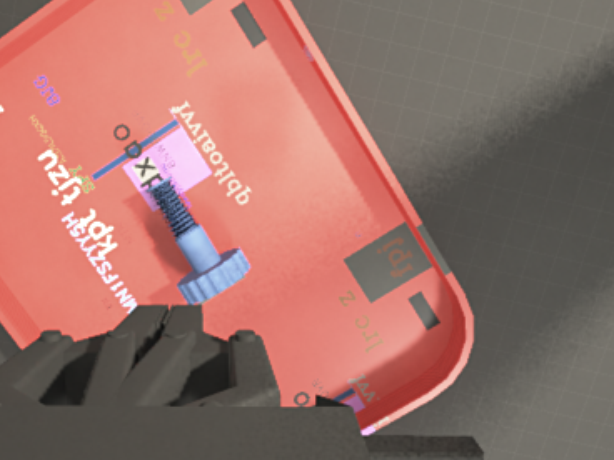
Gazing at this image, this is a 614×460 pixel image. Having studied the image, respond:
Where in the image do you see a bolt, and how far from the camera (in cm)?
[197,249], 28.0 cm

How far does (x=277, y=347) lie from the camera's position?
320mm

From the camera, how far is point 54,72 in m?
0.285

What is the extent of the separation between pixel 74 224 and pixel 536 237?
253 mm

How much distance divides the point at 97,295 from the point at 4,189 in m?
0.077

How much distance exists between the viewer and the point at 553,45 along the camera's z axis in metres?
0.308

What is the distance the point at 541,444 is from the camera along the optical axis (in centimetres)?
34.6

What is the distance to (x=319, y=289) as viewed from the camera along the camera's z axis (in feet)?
1.037

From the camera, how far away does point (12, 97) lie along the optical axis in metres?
0.285

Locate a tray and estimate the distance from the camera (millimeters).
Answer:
(232, 145), 299 millimeters

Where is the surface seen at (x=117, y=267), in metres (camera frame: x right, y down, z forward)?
(-0.106, 0.021, 0.304)

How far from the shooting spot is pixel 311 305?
31.7cm

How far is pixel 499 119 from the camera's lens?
0.312 m

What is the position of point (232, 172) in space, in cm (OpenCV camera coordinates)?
(-4.1, -3.1, 30.1)
